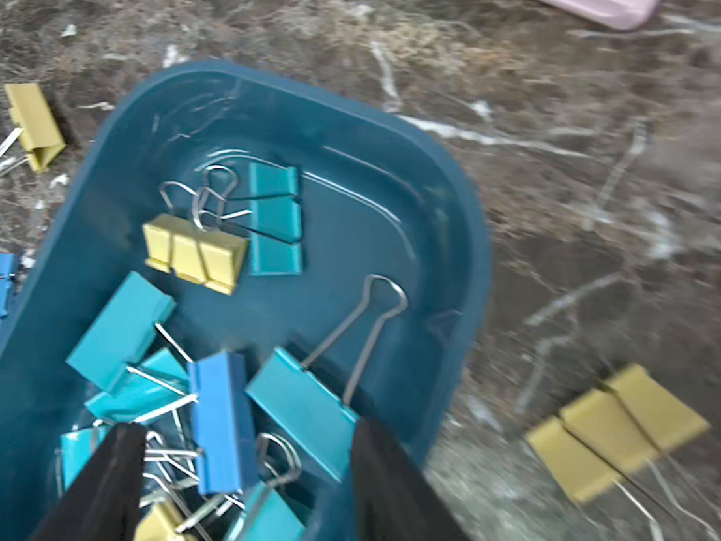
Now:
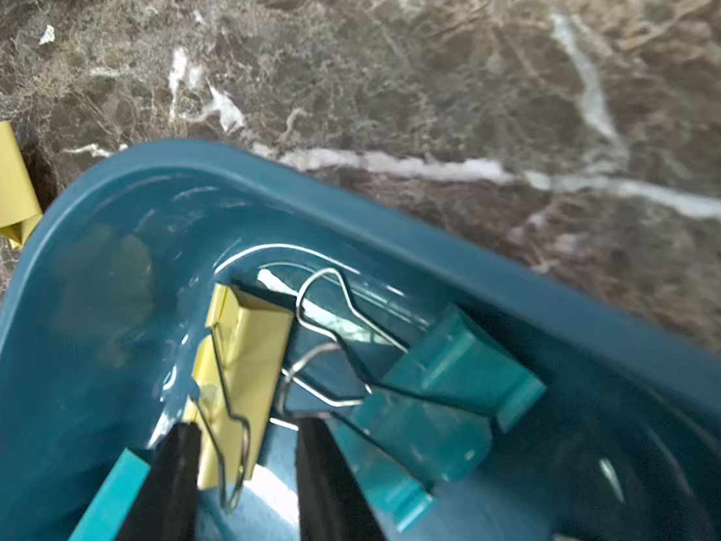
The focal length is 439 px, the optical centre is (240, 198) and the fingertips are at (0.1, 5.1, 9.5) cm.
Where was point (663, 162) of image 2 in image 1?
[414, 107]
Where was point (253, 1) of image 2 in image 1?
[221, 22]
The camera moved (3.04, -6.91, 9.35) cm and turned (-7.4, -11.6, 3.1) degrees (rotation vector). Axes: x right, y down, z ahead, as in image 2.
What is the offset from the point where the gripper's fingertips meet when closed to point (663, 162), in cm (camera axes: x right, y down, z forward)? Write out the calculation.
Same point in image 1: (414, 107)
Lens distortion: small, but non-square pixels can throw off triangulation
Depth by eye ≈ 10.2 cm
Right of the camera = (x - centre x) * depth / focal length = (663 - 240) * 10.2 / 439 = 9.8 cm
Down from the camera = (y - centre y) * depth / focal length = (162 - 198) * 10.2 / 439 = -0.8 cm
From the fingertips = (right, down, depth) - fingertips = (9.8, -0.8, 10.2) - (0.1, 5.1, 9.5) = (9.7, -5.9, 0.7) cm
Would the fingertips close on that exact spot? no
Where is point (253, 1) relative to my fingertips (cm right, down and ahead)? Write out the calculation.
Same point in image 1: (221, 22)
Lens distortion: small, but non-square pixels can throw off triangulation
Depth by eye ≈ 16.0 cm
Right of the camera ≈ 0.5 cm
Down from the camera ≈ -6.7 cm
From the fingertips = (right, down, depth) - fingertips = (0.5, -6.7, 16.0) - (0.1, 5.1, 9.5) = (0.4, -11.8, 6.5) cm
Would the fingertips close on that exact spot? no
